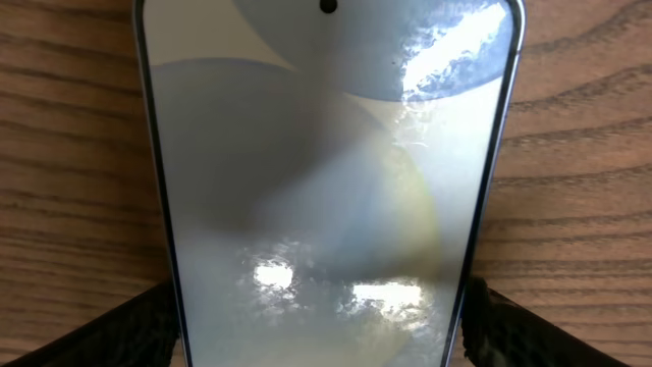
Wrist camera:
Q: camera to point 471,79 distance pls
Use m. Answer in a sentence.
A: The distance from the camera to point 471,79 is 0.065m.
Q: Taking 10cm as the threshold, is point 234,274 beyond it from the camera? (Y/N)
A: N
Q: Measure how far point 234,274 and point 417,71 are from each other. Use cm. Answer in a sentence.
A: As the crow flies, point 234,274 to point 417,71 is 6.3cm.
